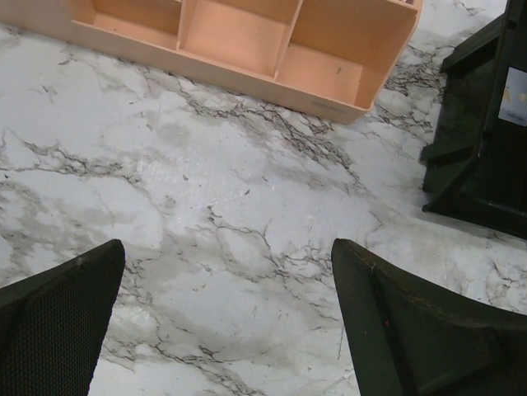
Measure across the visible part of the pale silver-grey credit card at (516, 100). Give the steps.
True size: about 5.2 cm
Edges: (512, 122), (523, 72)
Size in the image = sqrt((523 - 512)^2 + (122 - 72)^2) = 51 px
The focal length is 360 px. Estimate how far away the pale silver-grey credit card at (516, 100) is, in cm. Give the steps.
Depth = focal length * true size / size in the image = 360 * 5.2 / 51 = 36.7 cm
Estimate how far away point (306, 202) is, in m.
0.322
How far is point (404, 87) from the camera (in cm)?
33.9
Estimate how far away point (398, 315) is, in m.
0.089
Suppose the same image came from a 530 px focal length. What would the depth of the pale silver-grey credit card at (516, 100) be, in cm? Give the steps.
Depth = focal length * true size / size in the image = 530 * 5.2 / 51 = 54.0 cm
